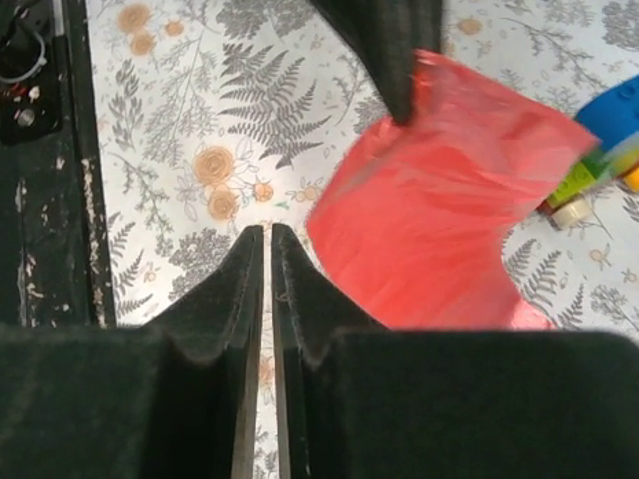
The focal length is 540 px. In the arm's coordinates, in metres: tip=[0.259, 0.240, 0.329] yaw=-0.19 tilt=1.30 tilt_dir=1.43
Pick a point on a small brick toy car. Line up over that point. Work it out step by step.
Small brick toy car: pixel (636, 117)
Spot straight below the gripper: (348, 352)
Gap right in the picture ≈ 0.190 m
Gap up in the picture ≈ 0.117 m
Picture right, in the arm's axes = (cos(yaw), sin(yaw)) = (cos(-0.19), sin(-0.19)) = (0.982, -0.189)
Picture up, in the arm's axes = (-sin(yaw), cos(yaw)) = (0.189, 0.982)
Move = gap right × picture right + gap up × picture up = 0.190 × (0.982, -0.189) + 0.117 × (0.189, 0.982) = (0.209, 0.079) m
Target = tip + move = (0.259, 0.240) + (0.209, 0.079) = (0.468, 0.319) m
Length of the move = √(0.209² + 0.079²) = 0.223 m
Lined up before the move (within 0.02 m)? 0.223 ≥ 0.02, so no
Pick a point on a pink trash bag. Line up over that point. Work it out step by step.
Pink trash bag: pixel (419, 206)
Spot straight below the gripper: (348, 352)
Gap right in the picture ≈ 0.044 m
Gap up in the picture ≈ 0.018 m
Picture right, in the arm's axes = (cos(yaw), sin(yaw)) = (cos(-0.19), sin(-0.19)) = (0.982, -0.189)
Picture up, in the arm's axes = (-sin(yaw), cos(yaw)) = (0.189, 0.982)
Move = gap right × picture right + gap up × picture up = 0.044 × (0.982, -0.189) + 0.018 × (0.189, 0.982) = (0.047, 0.009) m
Target = tip + move = (0.259, 0.240) + (0.047, 0.009) = (0.306, 0.249) m
Length of the move = √(0.047² + 0.009²) = 0.048 m
Lined up before the move (within 0.02 m)? 0.048 ≥ 0.02, so no
